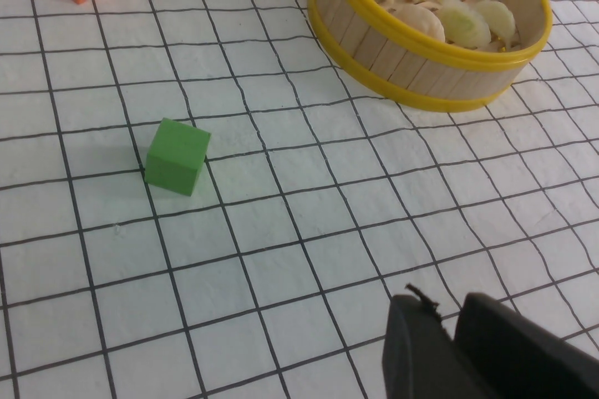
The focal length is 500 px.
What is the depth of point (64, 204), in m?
0.338
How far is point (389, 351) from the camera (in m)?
0.111
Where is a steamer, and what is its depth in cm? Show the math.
Position in the image: (421, 71)
Endpoints: (331, 56), (536, 56)
Span in pixels = 536 - 331 = 205 px
Actual span ≈ 17.7 cm
Depth = focal length × actual span / span in pixels = 500 × 17.7 / 205 = 43.2 cm
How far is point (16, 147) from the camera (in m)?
0.353
